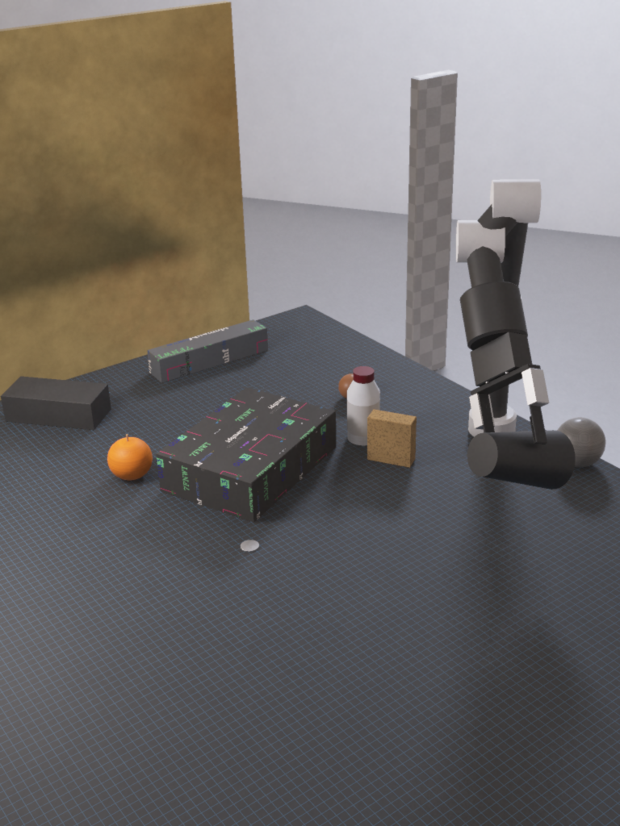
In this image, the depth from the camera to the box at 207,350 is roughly 1.74 metres.
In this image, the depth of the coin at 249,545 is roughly 1.32 metres.
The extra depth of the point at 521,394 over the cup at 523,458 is 2.11 metres.
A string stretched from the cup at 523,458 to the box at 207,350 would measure 0.70 metres.
